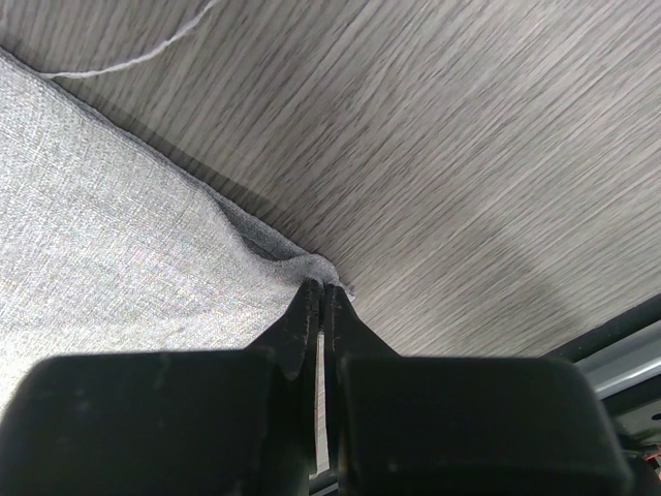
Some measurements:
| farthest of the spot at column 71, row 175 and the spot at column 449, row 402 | the spot at column 71, row 175 |
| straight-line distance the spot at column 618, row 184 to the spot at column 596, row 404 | 12.1 cm |
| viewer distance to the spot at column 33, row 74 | 10.6 cm |
